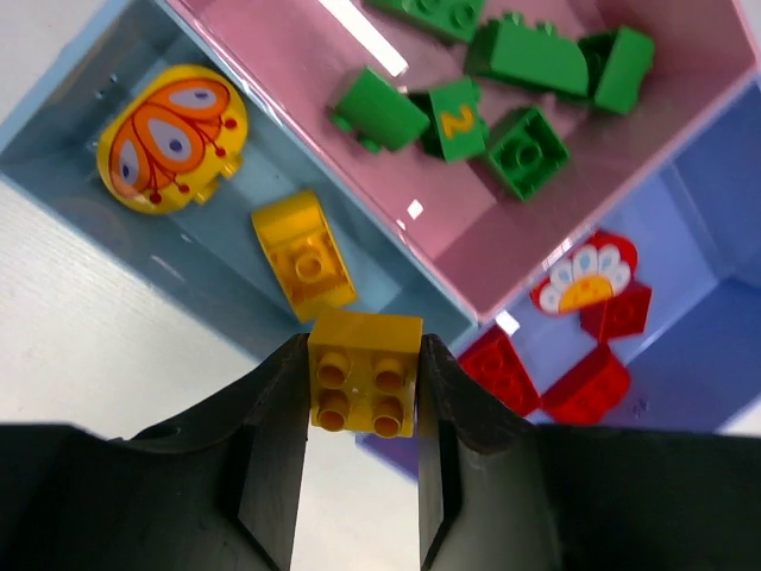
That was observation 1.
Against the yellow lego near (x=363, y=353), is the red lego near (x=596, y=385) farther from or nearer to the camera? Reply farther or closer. Farther.
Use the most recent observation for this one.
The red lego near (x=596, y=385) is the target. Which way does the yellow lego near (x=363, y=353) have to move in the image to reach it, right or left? Right.
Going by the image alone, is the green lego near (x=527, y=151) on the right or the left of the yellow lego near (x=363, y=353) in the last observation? Right.
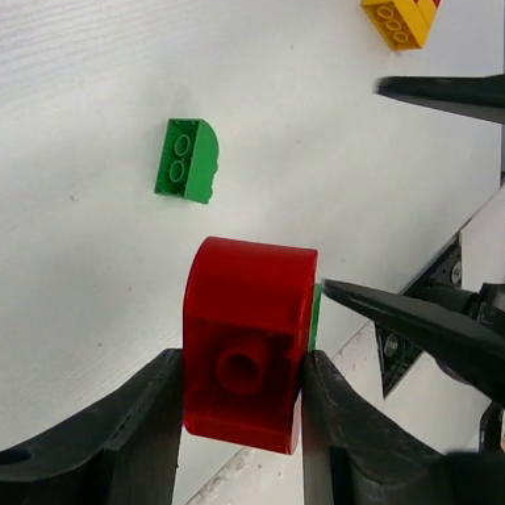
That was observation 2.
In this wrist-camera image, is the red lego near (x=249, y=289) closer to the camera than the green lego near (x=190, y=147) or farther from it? Closer.
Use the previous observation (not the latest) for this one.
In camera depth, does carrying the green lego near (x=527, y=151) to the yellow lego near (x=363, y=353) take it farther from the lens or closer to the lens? Closer.
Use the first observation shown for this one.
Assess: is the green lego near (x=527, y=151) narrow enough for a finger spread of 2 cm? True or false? False.
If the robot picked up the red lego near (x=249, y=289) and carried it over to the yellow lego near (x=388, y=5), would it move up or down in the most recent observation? Up.
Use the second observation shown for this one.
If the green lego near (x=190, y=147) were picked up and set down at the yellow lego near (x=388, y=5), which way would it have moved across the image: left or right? Right.
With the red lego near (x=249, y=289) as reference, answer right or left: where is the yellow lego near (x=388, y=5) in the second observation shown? Right.
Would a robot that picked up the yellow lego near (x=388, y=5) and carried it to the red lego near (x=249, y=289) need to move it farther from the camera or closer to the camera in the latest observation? Closer.
